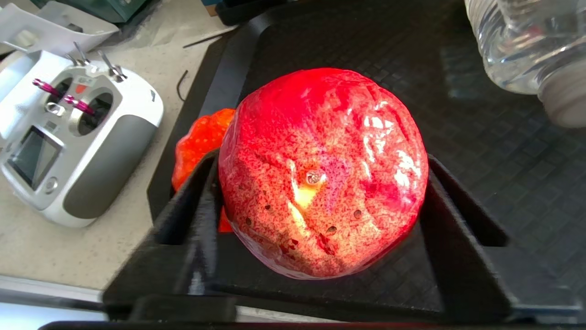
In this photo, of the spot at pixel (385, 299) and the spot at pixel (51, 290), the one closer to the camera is the spot at pixel (385, 299).
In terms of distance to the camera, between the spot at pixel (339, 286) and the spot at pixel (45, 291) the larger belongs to the spot at pixel (45, 291).
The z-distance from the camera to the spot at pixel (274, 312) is 19.1cm.
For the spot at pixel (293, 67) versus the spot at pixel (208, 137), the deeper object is the spot at pixel (293, 67).
